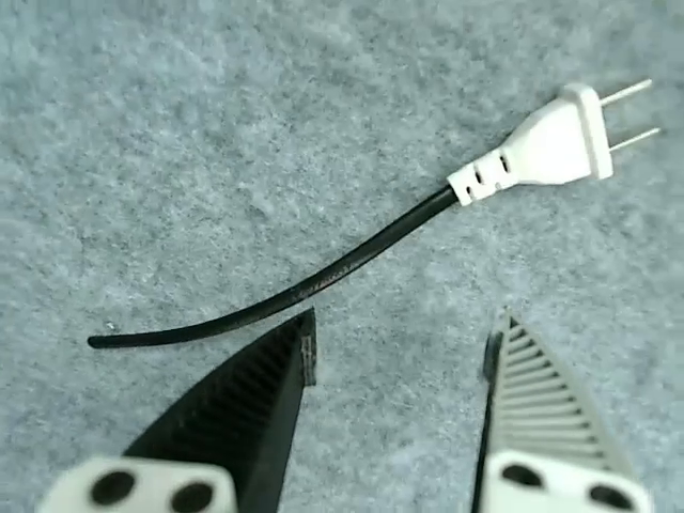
What's the additional depth of the surface at (537,152) compared with the surface at (241,386)?
Approximately 2.1 centimeters.
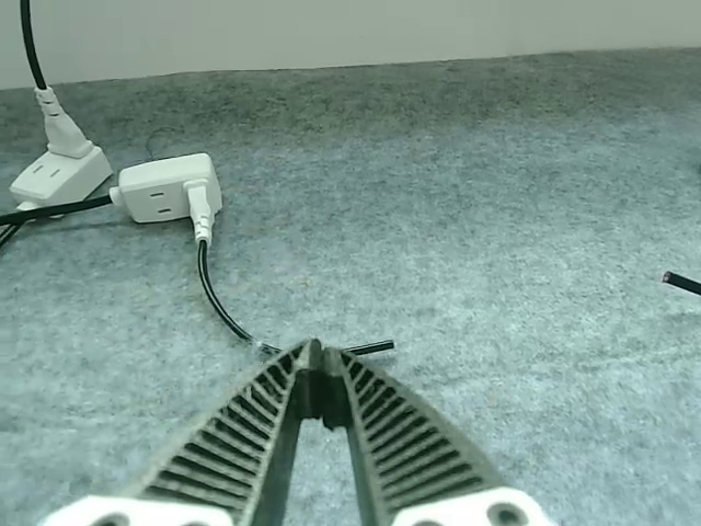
What's the additional depth of the surface at (547,111) compared with the surface at (140,438)?
Approximately 17.5 centimeters.
